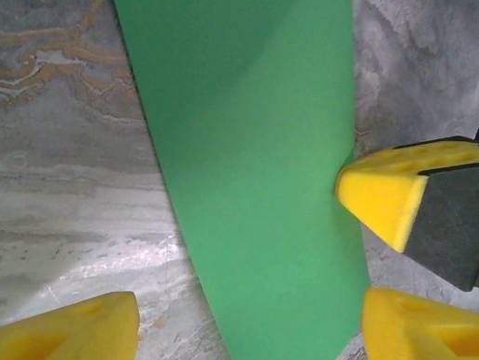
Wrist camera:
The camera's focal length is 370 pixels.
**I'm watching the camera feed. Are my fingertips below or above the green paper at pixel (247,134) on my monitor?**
below

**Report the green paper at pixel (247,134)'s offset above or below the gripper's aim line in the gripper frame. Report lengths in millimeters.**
25 millimeters up

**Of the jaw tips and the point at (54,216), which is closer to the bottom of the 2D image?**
the jaw tips

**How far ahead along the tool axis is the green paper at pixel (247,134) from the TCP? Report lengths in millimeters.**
61 millimeters

